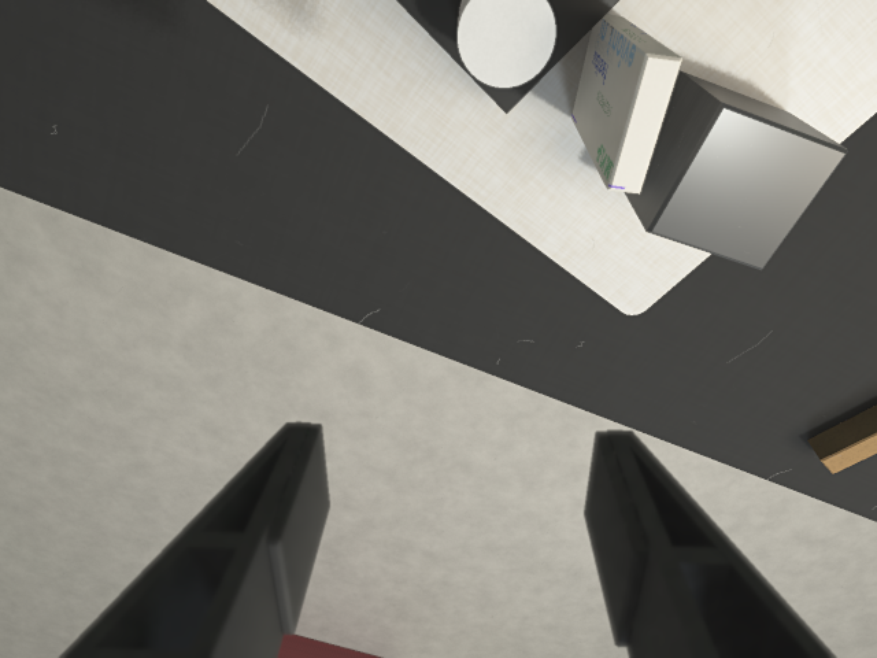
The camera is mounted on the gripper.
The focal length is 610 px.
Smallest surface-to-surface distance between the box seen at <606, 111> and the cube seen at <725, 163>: 0.022 m
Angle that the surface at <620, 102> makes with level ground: 90°
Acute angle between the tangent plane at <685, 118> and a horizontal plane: 90°
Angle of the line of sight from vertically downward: 35°
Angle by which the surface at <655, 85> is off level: 0°
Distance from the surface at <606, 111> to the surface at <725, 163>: 0.047 m
